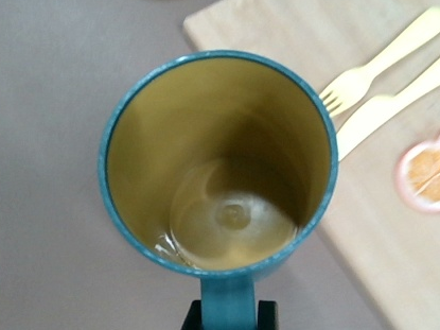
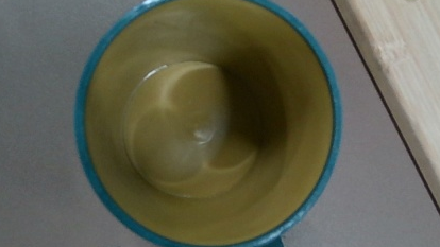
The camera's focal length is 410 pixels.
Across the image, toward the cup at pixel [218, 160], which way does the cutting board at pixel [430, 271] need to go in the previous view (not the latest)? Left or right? Left
